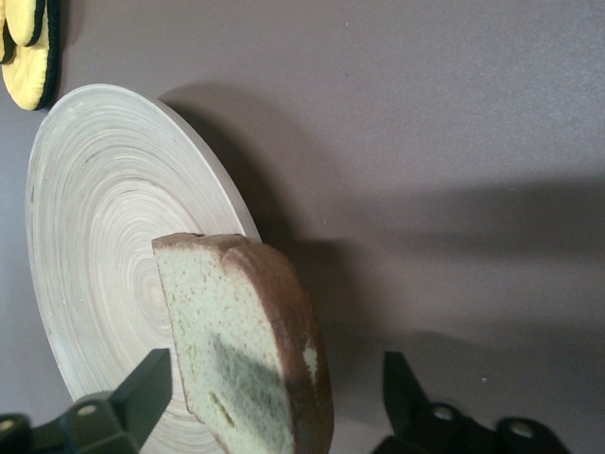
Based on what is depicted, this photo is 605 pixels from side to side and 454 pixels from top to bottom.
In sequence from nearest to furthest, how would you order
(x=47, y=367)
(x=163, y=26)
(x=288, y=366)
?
(x=288, y=366)
(x=163, y=26)
(x=47, y=367)

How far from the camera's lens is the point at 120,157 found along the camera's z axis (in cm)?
25.2

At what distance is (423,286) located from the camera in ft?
0.550

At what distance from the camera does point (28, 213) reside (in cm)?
31.8

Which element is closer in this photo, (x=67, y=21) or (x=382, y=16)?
(x=382, y=16)

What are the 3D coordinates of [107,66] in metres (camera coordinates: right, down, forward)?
(-0.157, -0.129, 0.288)

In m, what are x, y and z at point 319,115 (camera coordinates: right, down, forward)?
(0.007, -0.057, 0.184)

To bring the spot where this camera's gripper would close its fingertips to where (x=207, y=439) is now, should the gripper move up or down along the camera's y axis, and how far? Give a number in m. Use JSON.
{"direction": "down", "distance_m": 0.087}

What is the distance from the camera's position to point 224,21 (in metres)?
0.209

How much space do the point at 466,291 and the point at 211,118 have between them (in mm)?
176

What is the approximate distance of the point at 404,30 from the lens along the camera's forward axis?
15.3cm

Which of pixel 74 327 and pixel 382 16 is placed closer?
pixel 382 16

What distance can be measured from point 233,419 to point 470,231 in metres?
0.137

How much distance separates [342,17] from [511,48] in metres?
0.075

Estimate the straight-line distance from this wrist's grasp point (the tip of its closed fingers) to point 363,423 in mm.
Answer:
75

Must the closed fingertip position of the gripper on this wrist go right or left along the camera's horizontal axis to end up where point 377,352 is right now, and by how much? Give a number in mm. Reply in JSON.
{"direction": "right", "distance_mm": 48}

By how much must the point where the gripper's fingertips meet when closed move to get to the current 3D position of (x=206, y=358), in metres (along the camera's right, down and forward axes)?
(-0.039, 0.006, 0.020)

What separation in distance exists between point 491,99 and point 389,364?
10.8cm

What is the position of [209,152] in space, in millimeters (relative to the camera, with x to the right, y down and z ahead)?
(-47, -37, 179)

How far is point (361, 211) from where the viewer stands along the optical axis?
7.07 inches

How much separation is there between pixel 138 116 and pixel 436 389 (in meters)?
0.216

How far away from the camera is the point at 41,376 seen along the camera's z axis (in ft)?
1.747

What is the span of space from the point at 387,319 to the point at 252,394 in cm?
7.4

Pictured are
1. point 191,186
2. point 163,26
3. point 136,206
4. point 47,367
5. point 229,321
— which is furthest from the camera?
point 47,367

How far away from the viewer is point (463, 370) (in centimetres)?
16.3

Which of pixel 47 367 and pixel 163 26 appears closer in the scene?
pixel 163 26

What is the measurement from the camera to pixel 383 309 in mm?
182
